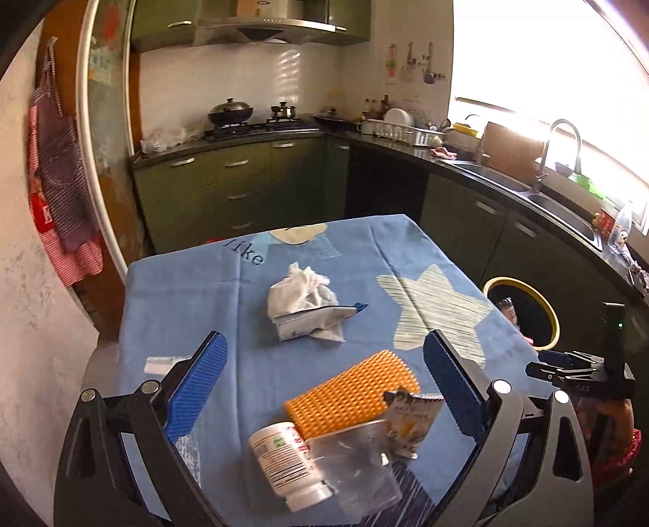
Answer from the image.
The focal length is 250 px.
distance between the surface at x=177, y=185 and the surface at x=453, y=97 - 1.839 m
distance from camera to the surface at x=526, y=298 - 0.493 m
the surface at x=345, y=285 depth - 0.411 m
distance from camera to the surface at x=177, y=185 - 1.269 m
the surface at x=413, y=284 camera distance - 0.420 m
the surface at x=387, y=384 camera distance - 0.245 m
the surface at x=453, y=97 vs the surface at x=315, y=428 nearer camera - the surface at x=315, y=428
